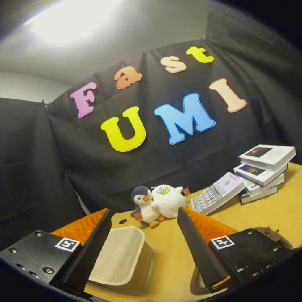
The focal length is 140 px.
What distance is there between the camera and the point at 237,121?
782 millimetres

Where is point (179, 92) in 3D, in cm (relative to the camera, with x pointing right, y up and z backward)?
(19.9, 46.6, -86.3)

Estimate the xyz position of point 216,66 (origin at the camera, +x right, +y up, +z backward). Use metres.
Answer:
(0.512, 0.753, -0.769)

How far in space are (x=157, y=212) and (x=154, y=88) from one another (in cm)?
91.4

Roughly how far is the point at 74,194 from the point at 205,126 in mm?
1179

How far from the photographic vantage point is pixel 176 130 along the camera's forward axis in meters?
0.89

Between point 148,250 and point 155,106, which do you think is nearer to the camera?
point 148,250

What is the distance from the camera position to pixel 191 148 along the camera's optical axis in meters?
0.87

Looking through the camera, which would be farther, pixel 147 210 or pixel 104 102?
pixel 104 102

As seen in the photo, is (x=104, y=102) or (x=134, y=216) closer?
(x=134, y=216)

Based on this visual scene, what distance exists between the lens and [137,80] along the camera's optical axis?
0.93 metres

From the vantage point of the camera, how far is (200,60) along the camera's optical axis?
0.80m

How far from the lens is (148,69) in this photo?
903mm

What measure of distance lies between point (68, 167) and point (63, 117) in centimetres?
50.7

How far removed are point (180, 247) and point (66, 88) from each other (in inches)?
109.68

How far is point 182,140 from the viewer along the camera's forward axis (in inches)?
34.89

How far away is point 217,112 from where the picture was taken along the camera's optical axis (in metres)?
0.81
